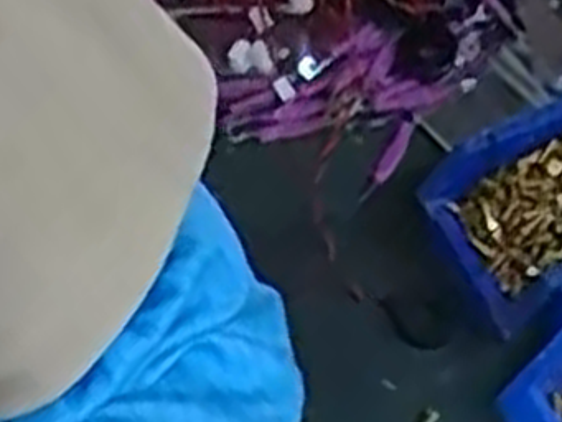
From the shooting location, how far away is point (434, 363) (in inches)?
27.17

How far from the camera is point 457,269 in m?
0.691

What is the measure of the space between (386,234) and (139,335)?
0.441m

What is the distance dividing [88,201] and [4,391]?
53 millimetres

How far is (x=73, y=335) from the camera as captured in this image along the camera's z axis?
0.292m

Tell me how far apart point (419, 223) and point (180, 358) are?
1.320 feet

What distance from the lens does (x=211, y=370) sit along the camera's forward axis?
32.4 cm

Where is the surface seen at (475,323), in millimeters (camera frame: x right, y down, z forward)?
(104, 60, 680)

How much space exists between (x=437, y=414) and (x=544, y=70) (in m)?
0.236

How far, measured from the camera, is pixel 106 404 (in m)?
0.301

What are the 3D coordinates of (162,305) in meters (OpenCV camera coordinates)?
(-0.028, 0.023, 0.309)

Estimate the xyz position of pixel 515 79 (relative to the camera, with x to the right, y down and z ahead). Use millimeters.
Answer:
(143, -80, 779)

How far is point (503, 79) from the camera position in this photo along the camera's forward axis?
0.781 meters

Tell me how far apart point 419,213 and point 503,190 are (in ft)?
0.166

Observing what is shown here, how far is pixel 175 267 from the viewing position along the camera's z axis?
1.026 ft

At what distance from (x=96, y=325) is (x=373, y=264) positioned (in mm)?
446

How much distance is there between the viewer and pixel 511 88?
0.776 metres

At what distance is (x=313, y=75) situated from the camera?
2.645ft
